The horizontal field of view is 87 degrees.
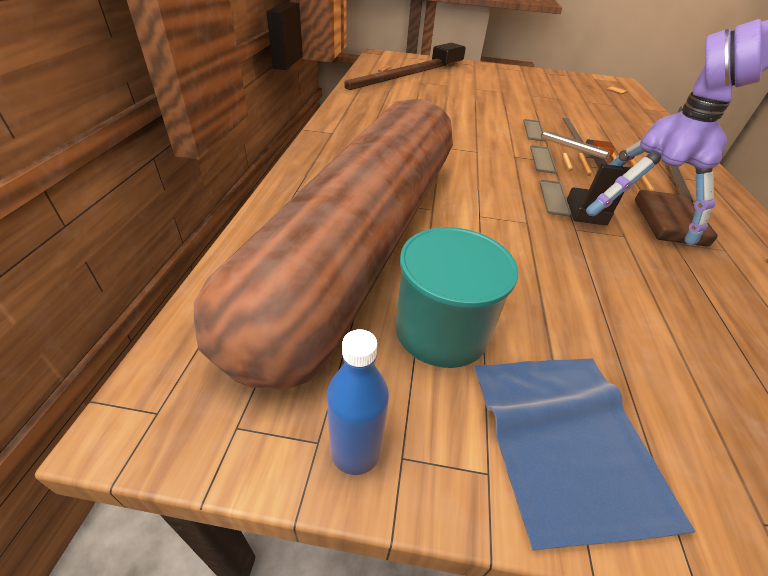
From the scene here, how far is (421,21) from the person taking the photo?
224.7cm

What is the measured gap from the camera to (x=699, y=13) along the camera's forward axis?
234.8 cm

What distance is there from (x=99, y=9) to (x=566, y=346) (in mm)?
1201

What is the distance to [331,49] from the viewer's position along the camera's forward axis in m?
1.776

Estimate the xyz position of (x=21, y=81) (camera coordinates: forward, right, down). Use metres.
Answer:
(0.754, -0.679, -0.387)

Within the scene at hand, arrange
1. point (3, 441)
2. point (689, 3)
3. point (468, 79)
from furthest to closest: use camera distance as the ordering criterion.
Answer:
point (689, 3)
point (468, 79)
point (3, 441)

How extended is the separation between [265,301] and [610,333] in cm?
58.0

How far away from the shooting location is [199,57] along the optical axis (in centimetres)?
100.4

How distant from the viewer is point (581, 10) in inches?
95.37

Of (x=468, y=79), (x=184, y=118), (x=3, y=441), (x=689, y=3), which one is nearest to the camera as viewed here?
(x=3, y=441)

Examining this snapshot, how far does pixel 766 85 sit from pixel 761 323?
9.243 ft

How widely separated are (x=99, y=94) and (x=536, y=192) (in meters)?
1.077

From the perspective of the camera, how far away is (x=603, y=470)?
0.516 m

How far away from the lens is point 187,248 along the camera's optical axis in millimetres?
1345

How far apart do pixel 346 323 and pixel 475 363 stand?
0.731 ft

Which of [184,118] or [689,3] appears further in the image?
[689,3]

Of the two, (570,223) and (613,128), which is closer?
(570,223)

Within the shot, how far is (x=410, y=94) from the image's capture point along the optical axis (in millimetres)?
1532

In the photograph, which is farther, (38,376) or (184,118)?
(184,118)

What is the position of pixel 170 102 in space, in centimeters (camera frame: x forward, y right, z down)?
(97.6, -51.8, -45.0)

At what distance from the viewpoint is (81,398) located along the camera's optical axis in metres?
1.015

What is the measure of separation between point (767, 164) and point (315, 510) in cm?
335.2

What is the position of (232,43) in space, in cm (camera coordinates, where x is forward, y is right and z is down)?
(114.6, -43.1, -69.6)
